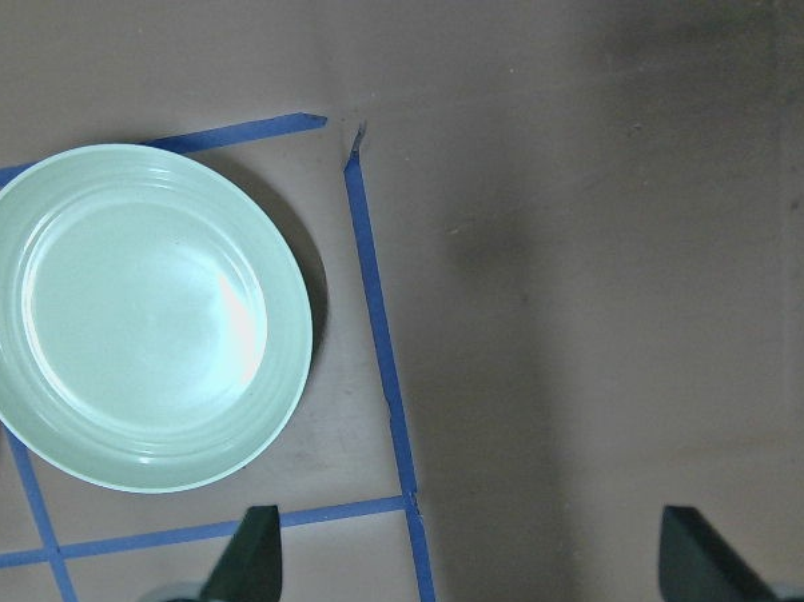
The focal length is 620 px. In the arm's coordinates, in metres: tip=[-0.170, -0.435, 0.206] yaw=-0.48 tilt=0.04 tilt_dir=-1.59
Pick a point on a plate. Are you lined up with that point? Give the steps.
Plate: at (144, 333)
Spot straight below the gripper: (422, 366)
Gap right in the image ≈ -0.164 m
Gap up in the image ≈ 0.024 m
Image right, in the arm's axes = (cos(yaw), sin(yaw)) = (cos(-0.48), sin(-0.48)) = (0.887, -0.462)
Image up, in the arm's axes = (-sin(yaw), cos(yaw)) = (0.462, 0.887)
Move = gap right × image right + gap up × image up = -0.164 × (0.887, -0.462) + 0.024 × (0.462, 0.887) = (-0.134, 0.097) m
New position = tip + move = (-0.170, -0.435) + (-0.134, 0.097) = (-0.304, -0.338) m
Length of the move = √((-0.134)² + 0.097²) = 0.165 m
Lined up (within 0.02 m)? 0.165 ≥ 0.02, so no
